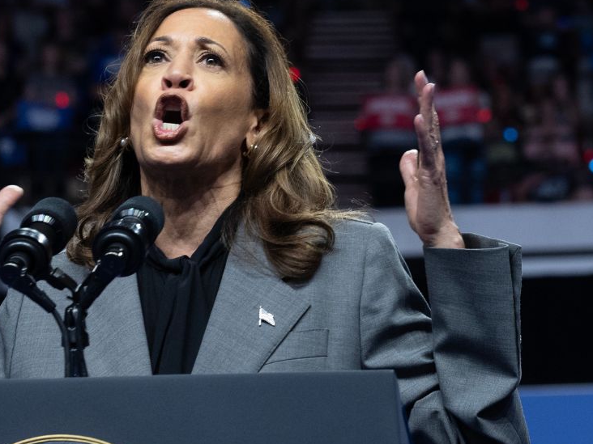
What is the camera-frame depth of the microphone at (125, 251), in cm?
292.4
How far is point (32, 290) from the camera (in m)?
2.92
